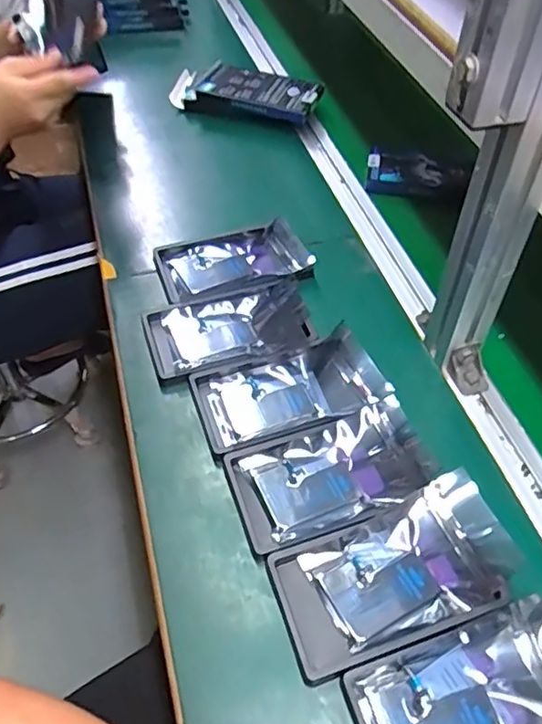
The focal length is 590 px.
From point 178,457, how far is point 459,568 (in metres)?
0.244

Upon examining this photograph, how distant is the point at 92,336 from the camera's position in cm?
134.2

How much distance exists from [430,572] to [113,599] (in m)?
0.959

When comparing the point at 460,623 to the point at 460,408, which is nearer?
the point at 460,623

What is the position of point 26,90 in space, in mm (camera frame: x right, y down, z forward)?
(-260, -288, 641)

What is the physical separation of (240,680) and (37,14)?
0.745 metres

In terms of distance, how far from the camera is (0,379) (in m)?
1.326

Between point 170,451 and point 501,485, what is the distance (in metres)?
0.290

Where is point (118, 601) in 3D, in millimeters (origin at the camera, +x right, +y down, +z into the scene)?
(-314, 493, 1226)

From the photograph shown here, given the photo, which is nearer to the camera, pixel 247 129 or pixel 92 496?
pixel 247 129

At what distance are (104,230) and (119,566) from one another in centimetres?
73.1

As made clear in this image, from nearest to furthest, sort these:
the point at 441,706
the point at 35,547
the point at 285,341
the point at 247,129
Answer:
the point at 441,706 → the point at 285,341 → the point at 247,129 → the point at 35,547

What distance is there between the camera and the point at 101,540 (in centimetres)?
126.3

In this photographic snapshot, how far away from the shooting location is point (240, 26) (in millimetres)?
1106

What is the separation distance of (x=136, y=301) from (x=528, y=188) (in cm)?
38.6

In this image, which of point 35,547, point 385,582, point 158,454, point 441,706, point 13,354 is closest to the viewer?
point 441,706

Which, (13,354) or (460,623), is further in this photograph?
(13,354)

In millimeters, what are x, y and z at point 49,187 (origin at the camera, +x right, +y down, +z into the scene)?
(-404, -319, 1099)

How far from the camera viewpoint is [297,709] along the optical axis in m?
0.393

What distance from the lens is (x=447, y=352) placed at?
55.7 cm

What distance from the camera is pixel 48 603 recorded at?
3.985ft

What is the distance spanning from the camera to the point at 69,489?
51.08 inches

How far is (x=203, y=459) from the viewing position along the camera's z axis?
51.2 centimetres
